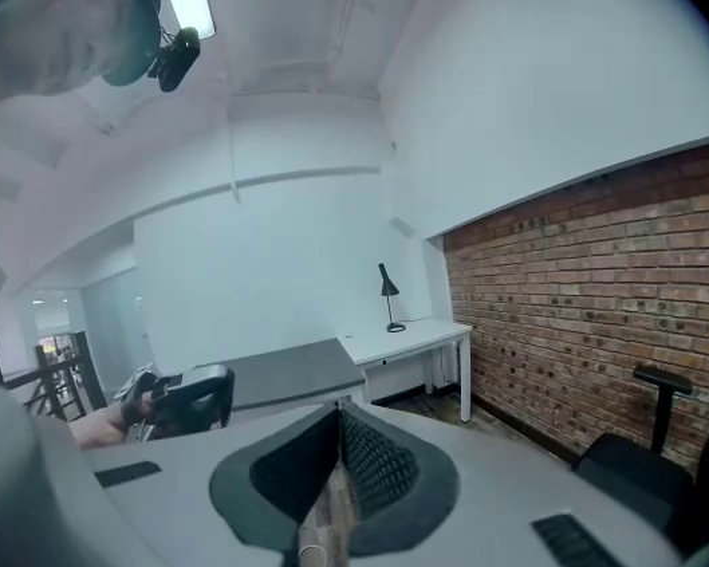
The surface at [329, 357] vs the surface at [441, 417]: is the first one farther from the camera?

Nope.

What depth would a depth sensor at the camera report for the surface at [471, 259]?

1.29 m.

Could you estimate how far the surface at [485, 196] is from the camera?

0.94 m.

Estimate depth: the desk lamp at [388, 292].

1.37 m.

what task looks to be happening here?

unclear, gripper isn't holding anything

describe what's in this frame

A wide-angle wrist view of an office-like room with a dark gripper in front, a grey-topped surface, a white desk with a black lamp, a brick wall and a black chair on the right, and a person's arm and a handheld device at the left.

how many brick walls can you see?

one

